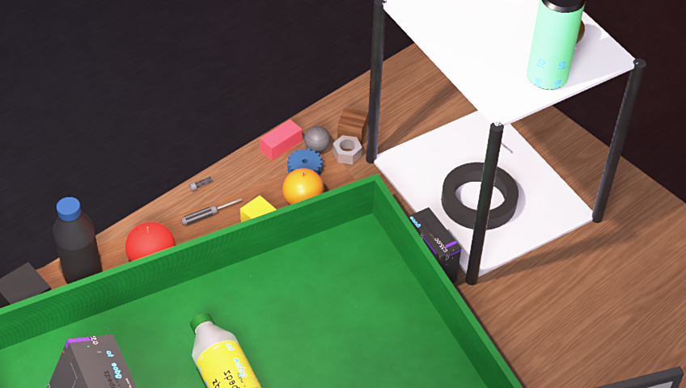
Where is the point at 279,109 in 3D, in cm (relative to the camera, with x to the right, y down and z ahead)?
(-14.4, -19.1, 284.6)

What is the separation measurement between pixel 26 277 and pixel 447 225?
59.4cm

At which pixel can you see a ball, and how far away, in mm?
(317, 138), 1879 mm

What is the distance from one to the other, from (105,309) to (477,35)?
2.031 ft

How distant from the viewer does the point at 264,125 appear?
9.226 feet

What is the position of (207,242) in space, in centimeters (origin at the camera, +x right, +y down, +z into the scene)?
(-18.3, 6.5, 170.0)

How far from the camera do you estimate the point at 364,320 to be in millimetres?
1705

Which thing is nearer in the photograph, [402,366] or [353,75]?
[402,366]

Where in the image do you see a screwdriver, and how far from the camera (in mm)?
[203,213], 1807 mm

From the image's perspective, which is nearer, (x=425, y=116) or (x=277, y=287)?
(x=277, y=287)

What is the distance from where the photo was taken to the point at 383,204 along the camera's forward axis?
1.774 meters

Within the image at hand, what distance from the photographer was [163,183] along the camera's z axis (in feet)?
8.836

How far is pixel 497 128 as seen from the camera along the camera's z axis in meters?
1.519

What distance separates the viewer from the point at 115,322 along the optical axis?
66.66 inches

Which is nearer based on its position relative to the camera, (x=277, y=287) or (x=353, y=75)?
(x=277, y=287)

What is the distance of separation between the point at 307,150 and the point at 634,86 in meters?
0.511

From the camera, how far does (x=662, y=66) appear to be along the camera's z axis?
9.732 feet

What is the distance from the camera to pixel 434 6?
65.41 inches

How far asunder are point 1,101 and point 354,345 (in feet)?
4.811
